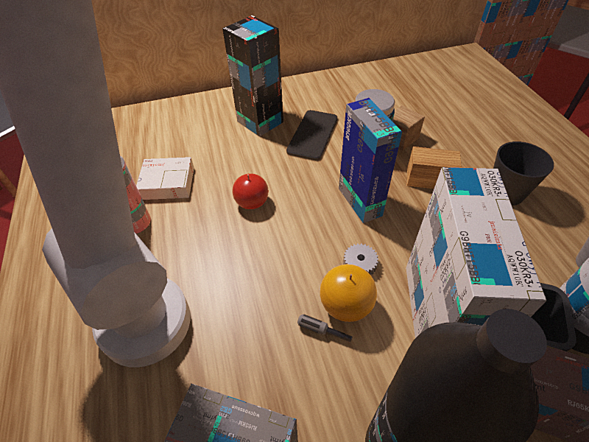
The z-distance from the camera to the block near column 430, row 166 is 66.7cm.
The camera sees the spot at column 373, row 270 at a depth of 59.0cm.
Between the spot at column 162, row 323 and the spot at column 135, row 216, the greater distance from the camera belongs to the spot at column 135, row 216.
From the lens, the gear near column 361, row 257 is about 60.6cm away.
The distance between the lens and the box near column 367, row 158 is 56.8cm.
The spot at column 121, row 280 is at a depth of 39.8cm.
